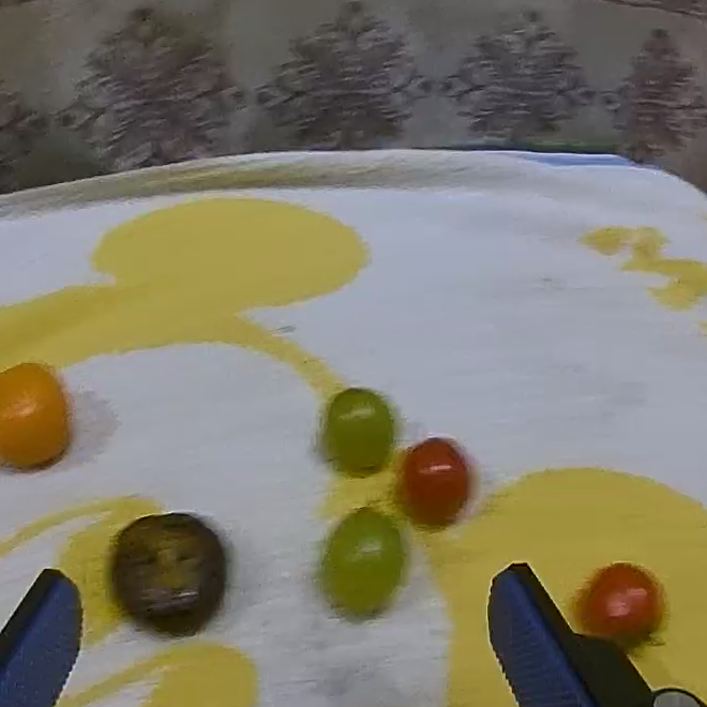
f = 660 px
Ignore everything else; how wide is the green fruit at column 365, row 547 (mm)? Use a full sentence. The green fruit at column 365, row 547 measures 26 mm across.
Ignore everything else; how wide is the red fruit at column 431, row 475 (mm)? Use a full sentence. The red fruit at column 431, row 475 measures 24 mm across.
Which is the more distant of the small orange fruit at column 26, row 417 and the green fruit at column 365, row 547? Use a full sentence. Of the small orange fruit at column 26, row 417 and the green fruit at column 365, row 547, the one with the larger depth is the small orange fruit.
